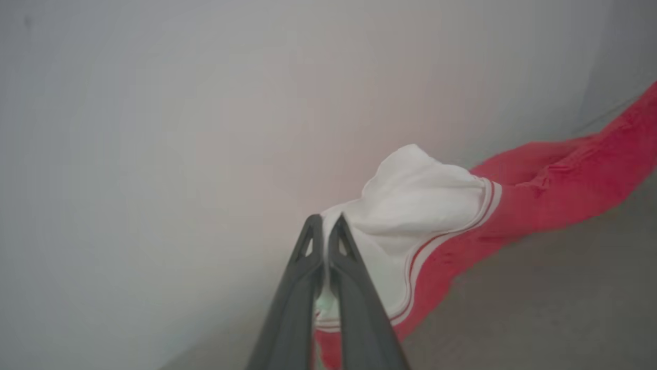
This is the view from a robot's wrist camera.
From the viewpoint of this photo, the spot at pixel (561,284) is 0.26 m away.
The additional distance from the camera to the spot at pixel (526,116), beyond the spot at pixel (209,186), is 0.08 m.
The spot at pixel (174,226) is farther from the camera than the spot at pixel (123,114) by 0.08 m.
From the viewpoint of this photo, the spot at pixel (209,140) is 0.29 m away.
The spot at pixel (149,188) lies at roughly 0.30 m from the camera.
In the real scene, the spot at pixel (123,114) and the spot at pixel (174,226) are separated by 0.15 m, point to point.
